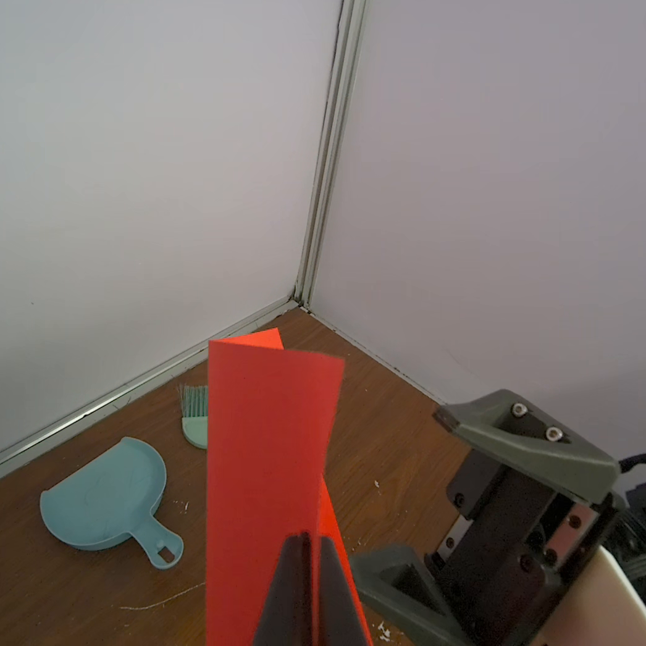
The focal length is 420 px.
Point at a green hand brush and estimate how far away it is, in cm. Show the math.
Pixel: (192, 394)
Edges: (193, 386), (193, 444)
Apparent size = 444 − 386 = 58 px
True size ≈ 9.1 cm
Depth = focal length × true size / apparent size = 420 × 9.1 / 58 = 65.9 cm
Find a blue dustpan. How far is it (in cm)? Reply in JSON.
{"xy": [98, 508], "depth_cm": 53.1}
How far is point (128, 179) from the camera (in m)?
0.53
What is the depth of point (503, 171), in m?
0.60
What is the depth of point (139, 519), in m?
0.51
